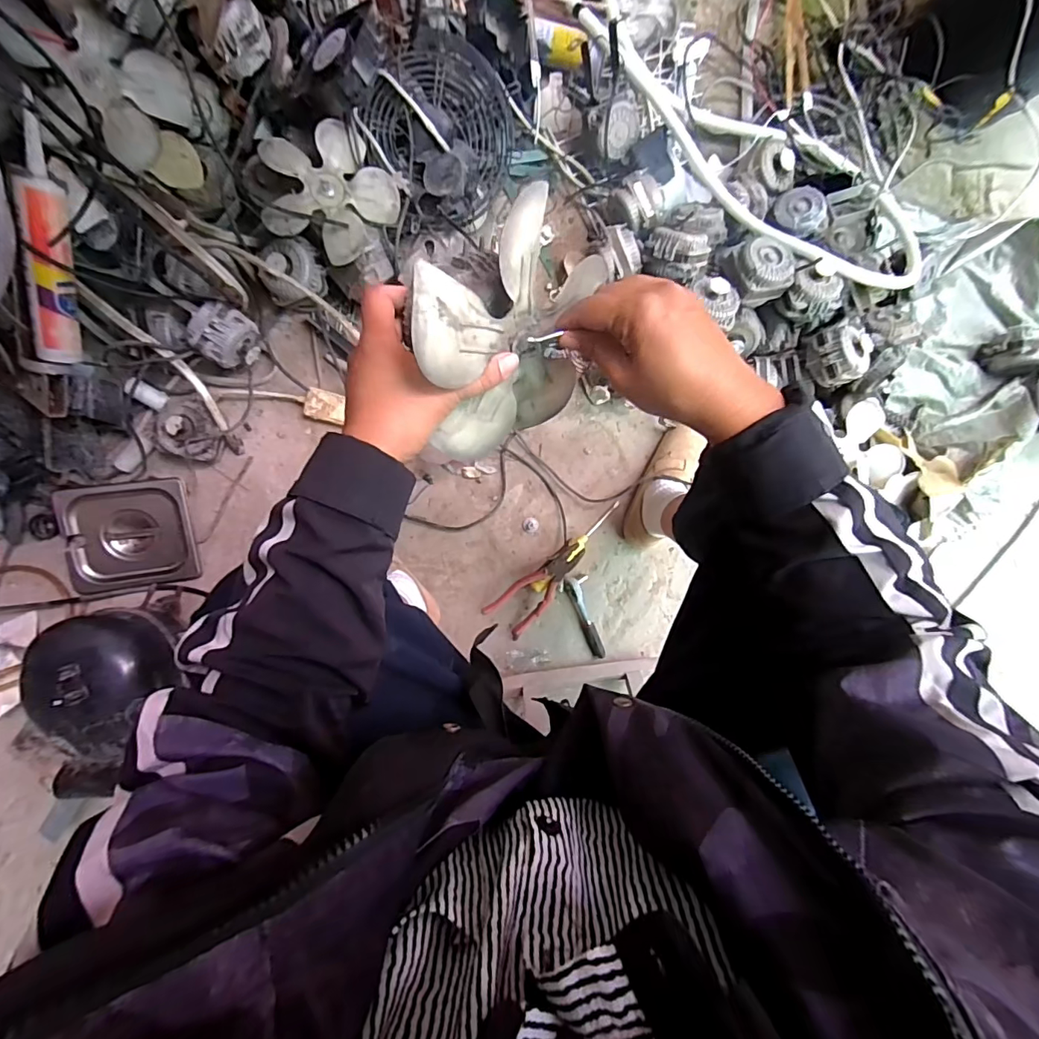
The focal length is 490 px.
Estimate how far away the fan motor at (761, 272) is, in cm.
76.8
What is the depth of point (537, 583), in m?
0.815
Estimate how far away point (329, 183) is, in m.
0.673
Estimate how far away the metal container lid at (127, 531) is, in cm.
75.3
